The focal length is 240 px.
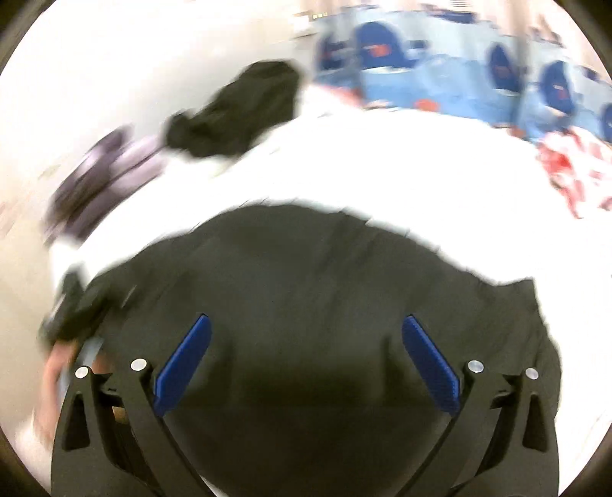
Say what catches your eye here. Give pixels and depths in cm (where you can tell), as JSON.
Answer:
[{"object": "blue whale-print curtain", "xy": [440, 77], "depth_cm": 60.1}, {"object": "jacket", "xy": [325, 275]}, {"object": "red-and-white cloth", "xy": [574, 172]}]

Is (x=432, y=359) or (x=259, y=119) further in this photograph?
(x=259, y=119)

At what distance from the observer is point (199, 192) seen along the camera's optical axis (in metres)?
0.490

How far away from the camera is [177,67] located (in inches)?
26.16

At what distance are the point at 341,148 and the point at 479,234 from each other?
39.6 centimetres

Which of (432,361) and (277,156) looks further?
(277,156)

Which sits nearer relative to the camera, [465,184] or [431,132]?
[465,184]

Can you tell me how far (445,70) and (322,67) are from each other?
1.825 ft

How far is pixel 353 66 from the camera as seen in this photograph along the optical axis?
2.576ft

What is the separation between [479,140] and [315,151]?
487 mm

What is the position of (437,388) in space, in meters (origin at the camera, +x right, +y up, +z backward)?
(0.048, -0.051, -0.065)

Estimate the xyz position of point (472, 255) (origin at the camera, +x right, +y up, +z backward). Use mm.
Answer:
(237, -9, -275)

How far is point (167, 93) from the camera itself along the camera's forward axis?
70.1 cm

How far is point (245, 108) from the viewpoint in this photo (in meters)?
0.601

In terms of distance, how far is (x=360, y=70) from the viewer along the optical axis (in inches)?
30.43

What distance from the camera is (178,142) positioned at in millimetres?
534

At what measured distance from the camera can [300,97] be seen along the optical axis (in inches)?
28.03

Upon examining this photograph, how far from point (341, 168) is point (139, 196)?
448mm
